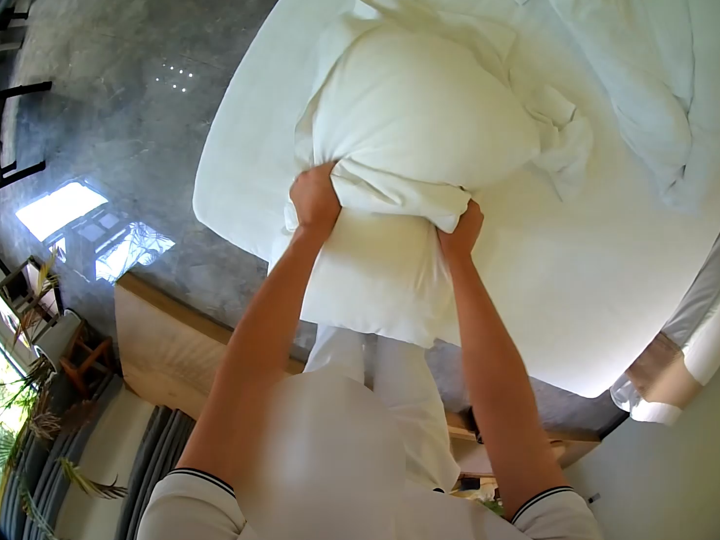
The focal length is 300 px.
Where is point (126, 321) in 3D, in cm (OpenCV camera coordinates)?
(-145.7, 32.9, 142.3)

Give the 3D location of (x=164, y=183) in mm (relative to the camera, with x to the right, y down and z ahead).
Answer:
(-904, -390, 1122)

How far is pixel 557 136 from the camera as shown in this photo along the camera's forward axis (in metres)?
0.45

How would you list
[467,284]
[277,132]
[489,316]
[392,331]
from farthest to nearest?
[392,331] > [277,132] > [467,284] > [489,316]

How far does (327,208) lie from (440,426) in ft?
1.69

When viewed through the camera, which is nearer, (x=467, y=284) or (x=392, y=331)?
(x=467, y=284)

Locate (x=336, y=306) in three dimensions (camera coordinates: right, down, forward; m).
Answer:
(-0.047, 0.071, 0.582)

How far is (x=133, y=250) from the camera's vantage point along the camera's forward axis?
8.110 feet

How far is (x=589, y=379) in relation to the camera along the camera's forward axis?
1.00m

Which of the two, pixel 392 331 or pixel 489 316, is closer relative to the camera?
pixel 489 316

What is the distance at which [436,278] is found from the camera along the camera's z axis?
54.5 centimetres

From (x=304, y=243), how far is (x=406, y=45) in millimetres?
333

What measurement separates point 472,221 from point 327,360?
45.4cm

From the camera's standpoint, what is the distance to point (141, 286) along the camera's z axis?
1.34m

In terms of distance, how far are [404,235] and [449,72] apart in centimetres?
27.6

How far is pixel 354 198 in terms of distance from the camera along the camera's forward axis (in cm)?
45.7

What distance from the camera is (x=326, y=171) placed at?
1.541ft

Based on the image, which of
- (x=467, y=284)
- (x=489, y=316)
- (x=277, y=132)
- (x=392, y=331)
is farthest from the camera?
(x=392, y=331)

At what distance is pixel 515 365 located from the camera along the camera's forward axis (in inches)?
13.47

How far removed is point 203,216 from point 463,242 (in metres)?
0.57

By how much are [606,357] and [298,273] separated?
1318 millimetres

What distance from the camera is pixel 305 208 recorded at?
48.7 cm

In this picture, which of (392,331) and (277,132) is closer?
(277,132)
